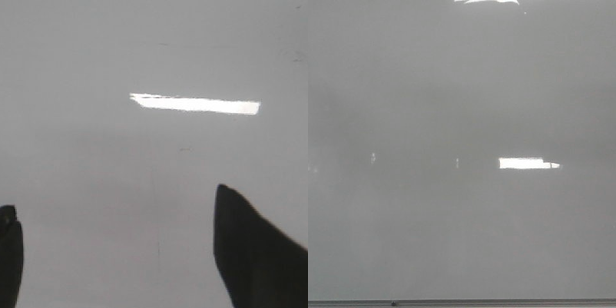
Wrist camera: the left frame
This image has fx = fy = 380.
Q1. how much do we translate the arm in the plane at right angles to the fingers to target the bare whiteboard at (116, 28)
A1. Move 0.1 in left and 1.2 in up.

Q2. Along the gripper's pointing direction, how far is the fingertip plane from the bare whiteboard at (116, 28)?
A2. About 10.9 in.

